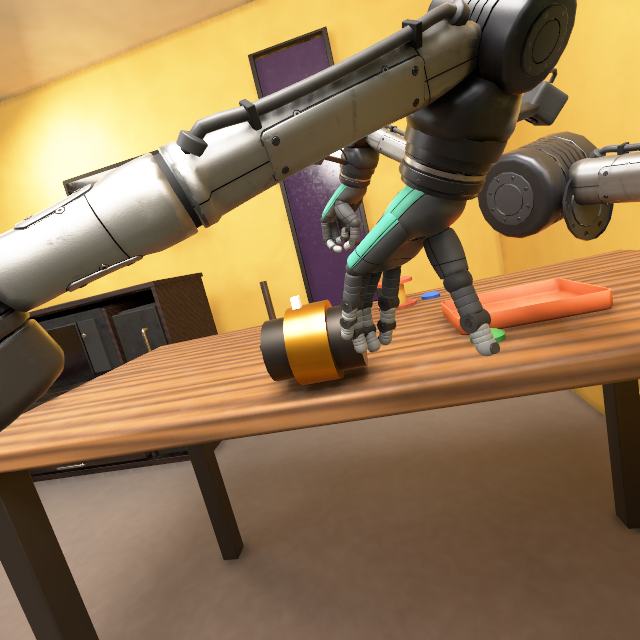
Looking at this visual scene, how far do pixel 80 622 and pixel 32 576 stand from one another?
0.506ft

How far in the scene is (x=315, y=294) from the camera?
8.959 ft

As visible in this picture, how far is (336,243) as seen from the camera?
2.502 feet

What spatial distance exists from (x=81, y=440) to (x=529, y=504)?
1.347 m

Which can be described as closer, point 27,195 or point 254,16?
point 254,16

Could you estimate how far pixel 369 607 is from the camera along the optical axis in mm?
1014

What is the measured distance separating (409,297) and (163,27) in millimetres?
2728

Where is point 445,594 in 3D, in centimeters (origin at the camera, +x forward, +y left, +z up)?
(99.9, -34.6, -75.7)

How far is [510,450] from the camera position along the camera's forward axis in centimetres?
152.9

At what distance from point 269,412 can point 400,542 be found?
3.306 ft

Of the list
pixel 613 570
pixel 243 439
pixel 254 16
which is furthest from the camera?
pixel 254 16

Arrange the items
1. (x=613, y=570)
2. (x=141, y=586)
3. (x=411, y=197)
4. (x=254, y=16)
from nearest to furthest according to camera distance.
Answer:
(x=411, y=197), (x=613, y=570), (x=141, y=586), (x=254, y=16)

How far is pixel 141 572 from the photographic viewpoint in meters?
1.348

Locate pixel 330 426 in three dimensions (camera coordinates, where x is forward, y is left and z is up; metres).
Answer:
(2.122, -0.061, -0.624)

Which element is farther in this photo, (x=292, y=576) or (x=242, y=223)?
(x=242, y=223)

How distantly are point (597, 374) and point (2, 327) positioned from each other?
1.684ft

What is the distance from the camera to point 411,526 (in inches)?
49.55

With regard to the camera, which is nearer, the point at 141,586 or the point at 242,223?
the point at 141,586

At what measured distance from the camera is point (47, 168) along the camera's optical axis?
113.75 inches

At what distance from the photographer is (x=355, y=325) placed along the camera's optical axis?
35.7 centimetres

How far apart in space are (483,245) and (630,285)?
2.034m

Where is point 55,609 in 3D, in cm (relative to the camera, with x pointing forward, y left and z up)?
(66.6, 48.6, -53.2)

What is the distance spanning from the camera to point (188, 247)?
2.851 meters
